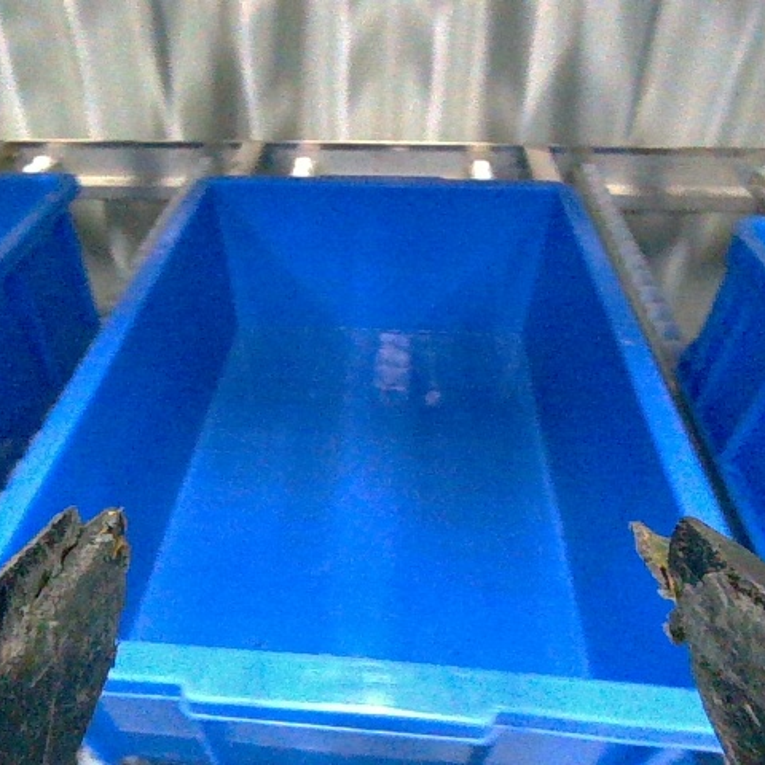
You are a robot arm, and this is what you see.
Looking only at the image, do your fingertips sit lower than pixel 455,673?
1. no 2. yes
1
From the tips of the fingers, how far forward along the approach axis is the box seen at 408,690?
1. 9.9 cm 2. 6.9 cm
2
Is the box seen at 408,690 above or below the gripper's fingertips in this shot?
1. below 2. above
1
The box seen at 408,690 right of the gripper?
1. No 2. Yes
2
